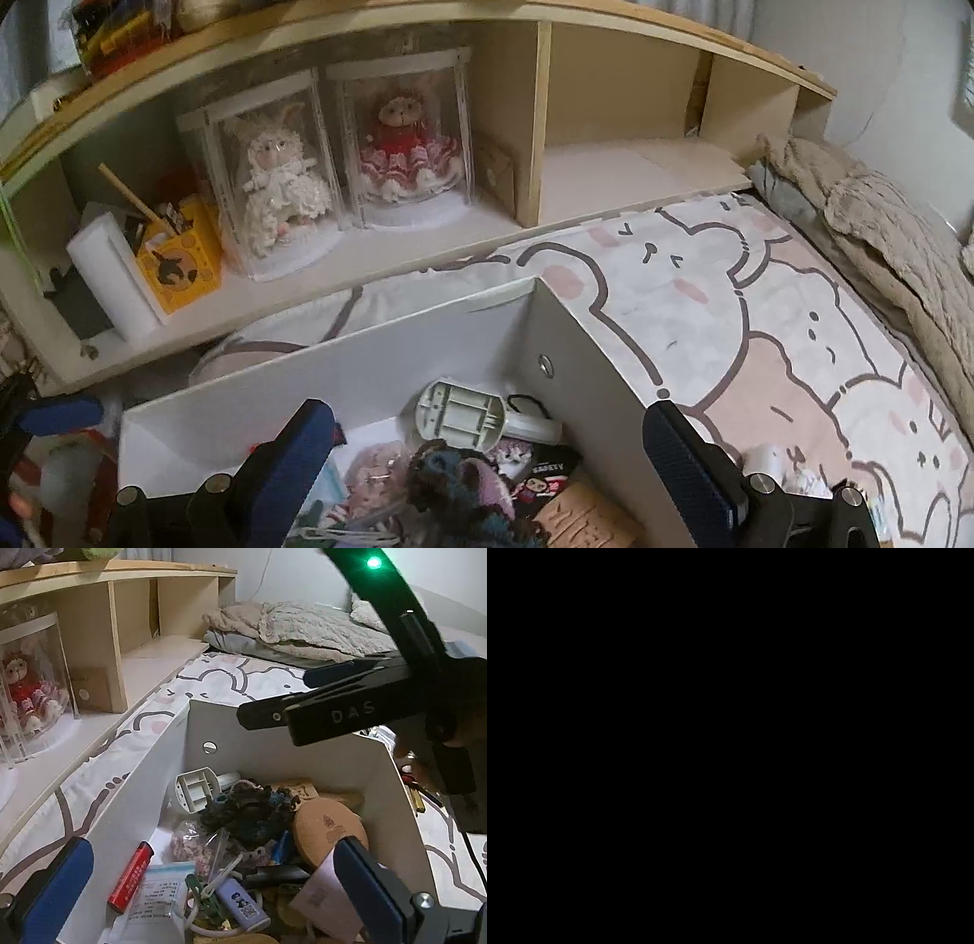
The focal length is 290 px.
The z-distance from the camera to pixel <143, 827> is 0.267 meters.
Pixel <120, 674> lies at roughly 0.460 meters from the camera.
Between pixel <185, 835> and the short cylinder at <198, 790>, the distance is 0.068 meters.
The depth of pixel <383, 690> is 0.121 meters.
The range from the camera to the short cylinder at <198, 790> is 0.340 meters.
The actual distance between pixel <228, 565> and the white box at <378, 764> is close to 1.258 meters.
